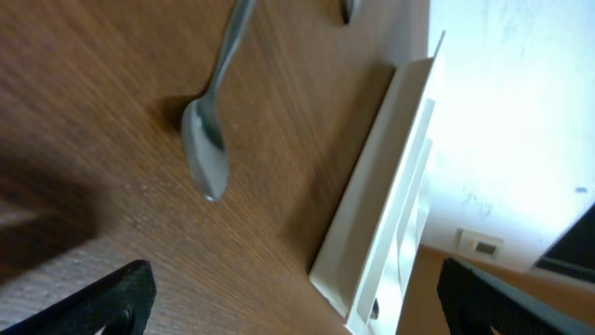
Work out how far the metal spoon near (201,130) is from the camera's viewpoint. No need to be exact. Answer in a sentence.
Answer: The metal spoon near (201,130) sits about 11 centimeters away.
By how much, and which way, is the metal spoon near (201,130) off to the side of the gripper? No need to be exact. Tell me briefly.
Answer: Best guess: 4 centimeters left.
